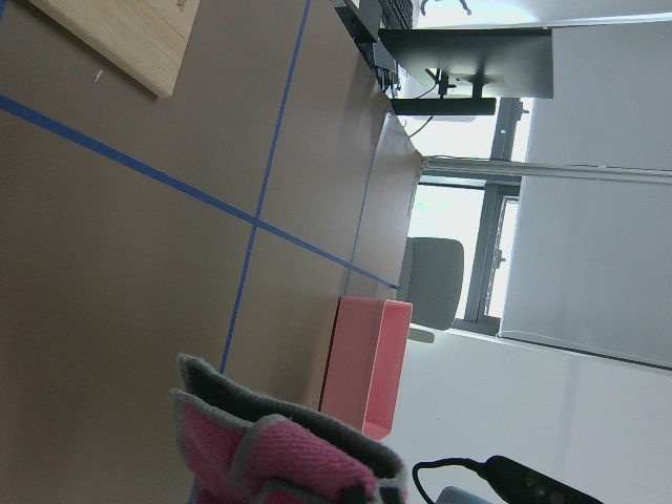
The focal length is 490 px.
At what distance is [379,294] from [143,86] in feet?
2.92

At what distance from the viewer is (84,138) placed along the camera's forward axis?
434mm

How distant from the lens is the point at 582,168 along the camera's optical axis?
124.1 cm

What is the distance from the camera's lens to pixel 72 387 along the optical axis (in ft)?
1.50

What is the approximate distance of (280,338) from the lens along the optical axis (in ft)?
2.69

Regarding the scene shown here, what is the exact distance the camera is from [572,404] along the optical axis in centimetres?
220.5

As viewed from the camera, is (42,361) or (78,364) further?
(78,364)

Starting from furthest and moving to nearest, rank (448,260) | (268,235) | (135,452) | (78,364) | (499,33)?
(448,260) > (499,33) > (268,235) > (135,452) > (78,364)

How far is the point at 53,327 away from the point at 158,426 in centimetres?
20.2

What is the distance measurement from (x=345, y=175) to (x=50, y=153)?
625mm

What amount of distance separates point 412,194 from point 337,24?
2.164ft

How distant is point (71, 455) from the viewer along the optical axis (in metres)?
0.47

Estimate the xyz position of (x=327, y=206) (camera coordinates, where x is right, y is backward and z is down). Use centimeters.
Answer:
(-1.8, -91.5, -9.1)

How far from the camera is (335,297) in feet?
3.33

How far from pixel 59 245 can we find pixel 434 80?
965 mm

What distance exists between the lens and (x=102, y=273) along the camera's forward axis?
0.47 m

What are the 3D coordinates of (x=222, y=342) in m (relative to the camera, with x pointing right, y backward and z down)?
(-0.156, -0.667, 0.120)

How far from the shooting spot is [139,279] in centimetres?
51.7

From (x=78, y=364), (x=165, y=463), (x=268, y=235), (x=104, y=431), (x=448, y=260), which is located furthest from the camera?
(x=448, y=260)

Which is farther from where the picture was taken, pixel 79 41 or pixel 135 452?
pixel 135 452

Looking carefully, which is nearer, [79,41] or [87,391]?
[79,41]

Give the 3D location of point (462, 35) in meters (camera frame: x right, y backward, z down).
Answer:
(0.230, -0.892, -0.402)

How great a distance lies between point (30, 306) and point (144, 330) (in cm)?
13.8
